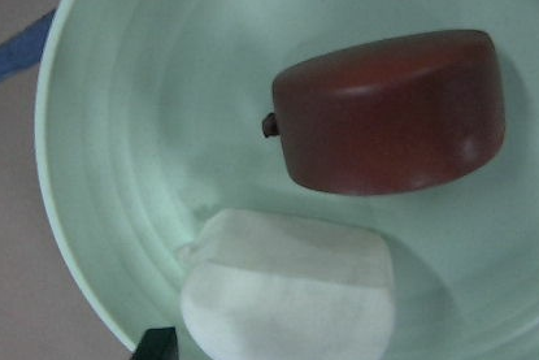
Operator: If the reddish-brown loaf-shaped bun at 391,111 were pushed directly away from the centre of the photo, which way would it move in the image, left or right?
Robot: right
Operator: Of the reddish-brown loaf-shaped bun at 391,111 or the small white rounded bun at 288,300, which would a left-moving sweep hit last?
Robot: the small white rounded bun
